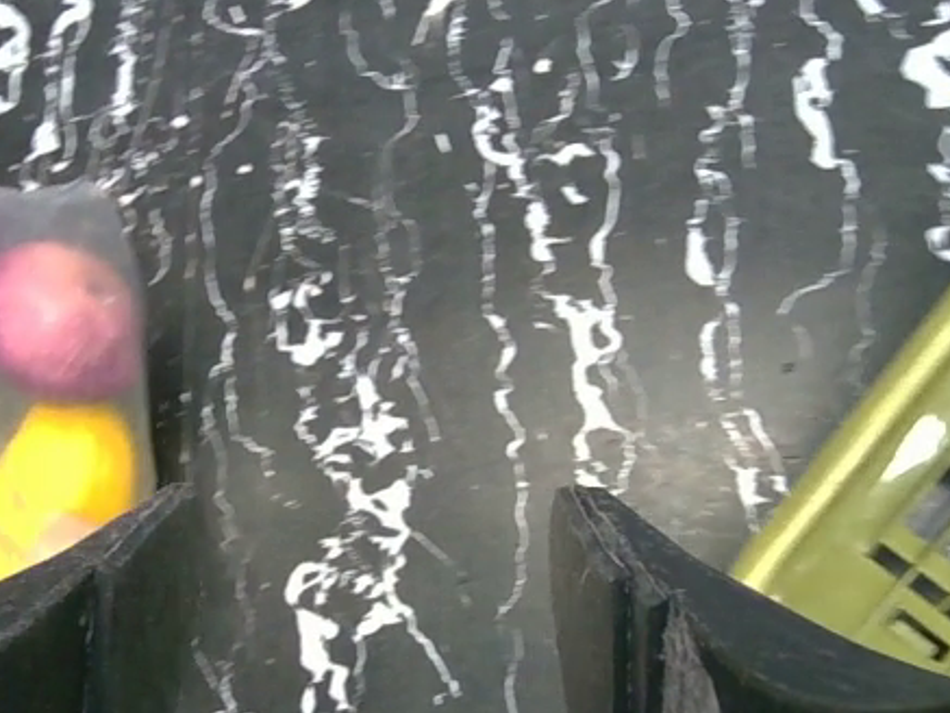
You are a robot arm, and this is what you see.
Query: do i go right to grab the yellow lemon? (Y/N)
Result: N
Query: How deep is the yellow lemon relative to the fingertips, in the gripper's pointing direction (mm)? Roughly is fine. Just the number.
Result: 139
